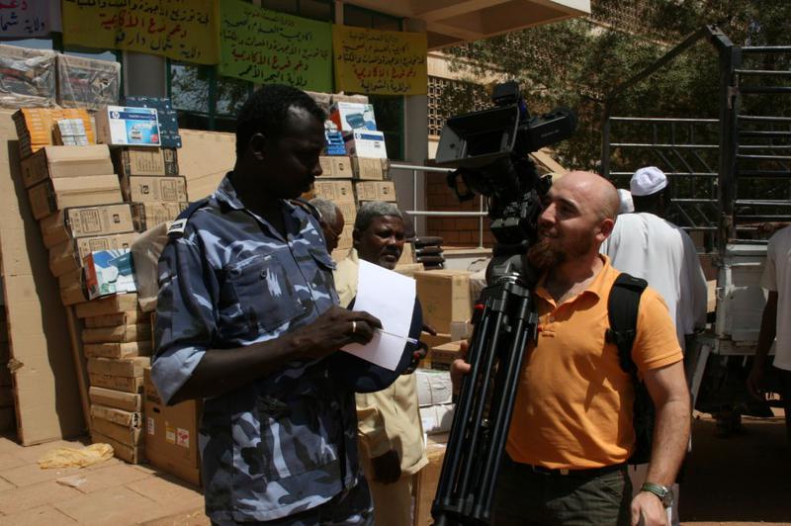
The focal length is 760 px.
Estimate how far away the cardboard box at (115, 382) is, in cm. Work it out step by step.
Opposite edges: (88, 381), (142, 385)
True span ~ 37.7 cm
Span in the image = sqrt((142 - 88)**2 + (385 - 381)**2) = 54 px
Distance from the camera = focal length * true span / span in the image = 760 * 37.7 / 54 = 530.6 cm
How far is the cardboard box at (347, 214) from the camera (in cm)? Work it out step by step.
Opposite edges: (342, 202), (353, 224)
True span ~ 22.3 cm
Span in the image = sqrt((353 - 342)**2 + (224 - 202)**2) = 25 px
Distance from the camera = focal length * true span / span in the image = 760 * 22.3 / 25 = 677.9 cm
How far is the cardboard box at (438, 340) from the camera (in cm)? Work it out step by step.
Opposite edges: (421, 339), (451, 341)
True span ~ 24.5 cm
Span in the image = sqrt((451 - 421)**2 + (341 - 339)**2) = 30 px
Distance from the camera = focal length * true span / span in the image = 760 * 24.5 / 30 = 620.7 cm
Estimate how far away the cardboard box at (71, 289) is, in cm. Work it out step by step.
Opposite edges: (71, 271), (77, 303)
True span ~ 23.5 cm
Span in the image = sqrt((77 - 71)**2 + (303 - 271)**2) = 33 px
Distance from the camera = focal length * true span / span in the image = 760 * 23.5 / 33 = 541.2 cm
